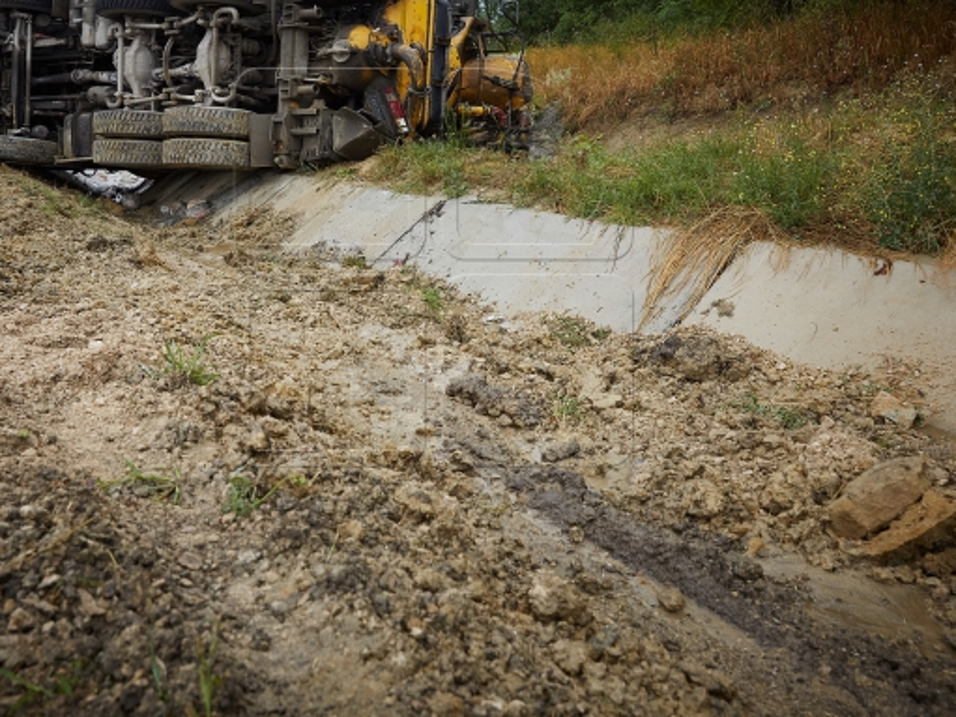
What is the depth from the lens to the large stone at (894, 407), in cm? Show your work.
Edges: (871, 401), (917, 418)
Actual size across the view: about 22.2 cm
Apparent size = sqrt((917 - 871)^2 + (418 - 401)^2) = 49 px
Focal length: about 780 px
Depth = focal length * actual size / apparent size = 780 * 22.2 / 49 = 353.4 cm
